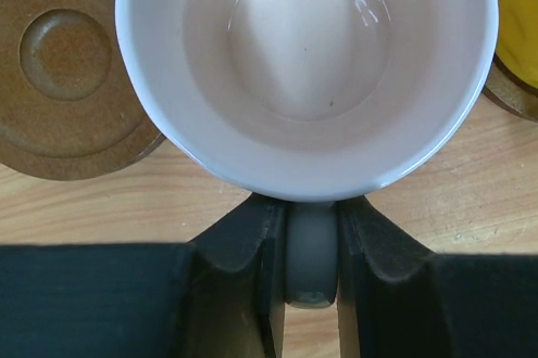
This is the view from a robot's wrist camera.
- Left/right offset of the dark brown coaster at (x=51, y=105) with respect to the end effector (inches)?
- I'd say 4.6in left.
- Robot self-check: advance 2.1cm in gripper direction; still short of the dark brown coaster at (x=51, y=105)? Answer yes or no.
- Yes.
